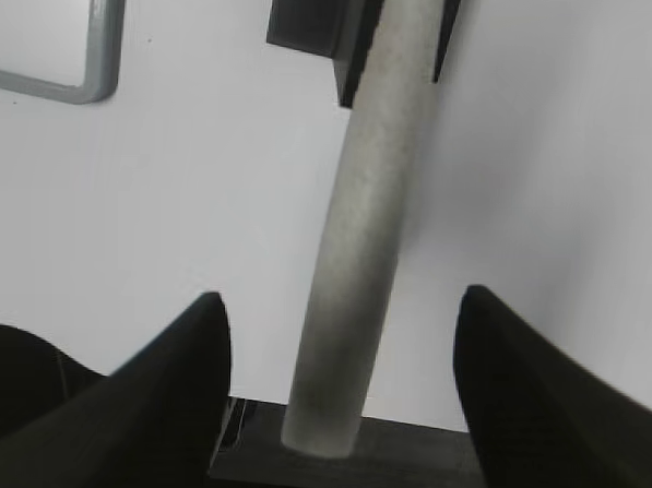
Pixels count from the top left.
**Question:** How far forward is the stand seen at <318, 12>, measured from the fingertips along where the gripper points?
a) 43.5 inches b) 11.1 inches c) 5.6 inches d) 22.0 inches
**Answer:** c)

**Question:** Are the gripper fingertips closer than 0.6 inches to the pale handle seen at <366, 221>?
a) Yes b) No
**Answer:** b)

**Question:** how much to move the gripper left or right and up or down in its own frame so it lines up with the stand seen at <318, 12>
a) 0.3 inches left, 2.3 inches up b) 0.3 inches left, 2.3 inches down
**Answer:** a)

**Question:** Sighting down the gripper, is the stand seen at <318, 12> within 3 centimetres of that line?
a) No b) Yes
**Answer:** a)

